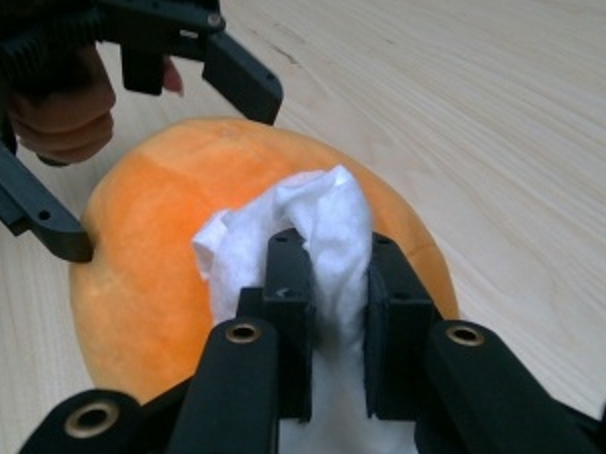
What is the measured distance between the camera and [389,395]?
3.02 inches

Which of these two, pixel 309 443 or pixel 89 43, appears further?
pixel 89 43

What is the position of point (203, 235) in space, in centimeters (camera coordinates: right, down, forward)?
(-2.3, 0.2, 10.0)

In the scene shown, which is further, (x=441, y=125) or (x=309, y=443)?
(x=441, y=125)

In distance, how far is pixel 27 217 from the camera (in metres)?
0.120

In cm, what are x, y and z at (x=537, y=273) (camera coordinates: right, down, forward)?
(11.0, 2.2, 20.8)

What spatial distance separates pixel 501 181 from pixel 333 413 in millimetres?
206

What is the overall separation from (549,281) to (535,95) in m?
0.157

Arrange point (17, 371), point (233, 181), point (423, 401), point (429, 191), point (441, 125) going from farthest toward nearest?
point (441, 125), point (429, 191), point (17, 371), point (233, 181), point (423, 401)

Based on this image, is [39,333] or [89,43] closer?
[89,43]

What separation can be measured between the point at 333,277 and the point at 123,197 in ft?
0.246

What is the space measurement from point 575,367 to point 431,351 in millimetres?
147

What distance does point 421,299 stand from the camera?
0.239 ft

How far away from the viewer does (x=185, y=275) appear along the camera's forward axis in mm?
105

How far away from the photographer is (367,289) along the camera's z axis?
0.087 m

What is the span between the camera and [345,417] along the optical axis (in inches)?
3.40

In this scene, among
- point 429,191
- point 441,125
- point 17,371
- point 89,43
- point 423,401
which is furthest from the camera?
point 441,125

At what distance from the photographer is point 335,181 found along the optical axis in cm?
9.4

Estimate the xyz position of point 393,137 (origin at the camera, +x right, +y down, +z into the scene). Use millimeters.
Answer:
(59, -59, 288)

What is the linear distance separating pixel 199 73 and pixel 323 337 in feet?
1.131

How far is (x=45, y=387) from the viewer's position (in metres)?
0.193

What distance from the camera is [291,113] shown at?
12.58 inches

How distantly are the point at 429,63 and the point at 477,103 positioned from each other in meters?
0.064
